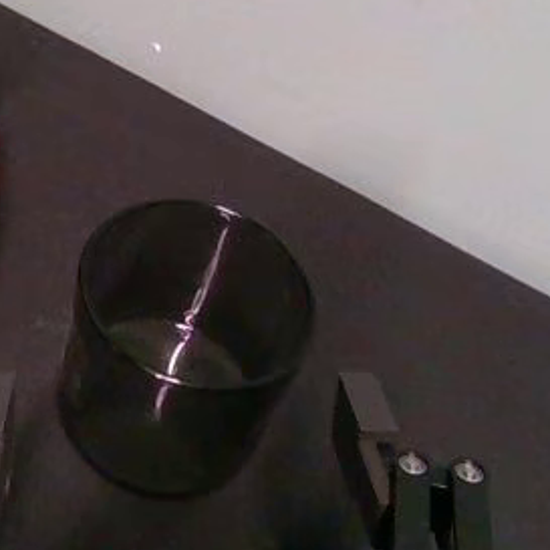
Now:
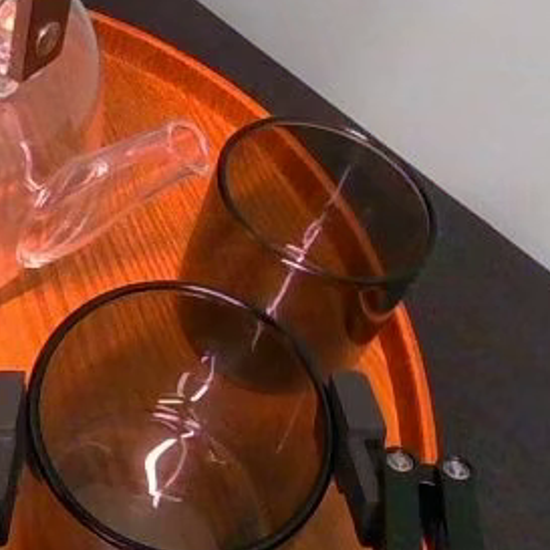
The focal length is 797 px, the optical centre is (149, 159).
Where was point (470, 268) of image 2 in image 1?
[72, 86]
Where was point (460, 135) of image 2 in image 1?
out of view
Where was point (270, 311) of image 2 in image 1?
out of view
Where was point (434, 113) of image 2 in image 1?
out of view
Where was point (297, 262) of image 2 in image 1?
out of view
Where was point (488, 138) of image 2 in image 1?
out of view
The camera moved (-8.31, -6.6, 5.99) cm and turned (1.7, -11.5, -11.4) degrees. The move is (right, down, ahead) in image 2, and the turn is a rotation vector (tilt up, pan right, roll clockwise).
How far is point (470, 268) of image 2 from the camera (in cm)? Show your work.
Same point in image 1: (72, 86)
Lens distortion: small
Without the rotation = (72, 86) rotated by (-1.7, 11.5, 11.4) degrees = (245, 112)
Disparity in x = 245 - 470 = -225 px
Pixels from centre = 245 - 149 = 96 px
Depth = (focal length · move right - pixels from centre · move ahead) / disparity = (797 · (-8.31) - 96 · 5.99) / (-225) = (-6623.07 - 575.04) / (-225) = -7198.11 / (-225) = 32.0 cm
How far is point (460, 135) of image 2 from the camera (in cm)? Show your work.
Same point in image 1: out of view, so can't triangulate
Estimated depth ≈ 34.4 cm
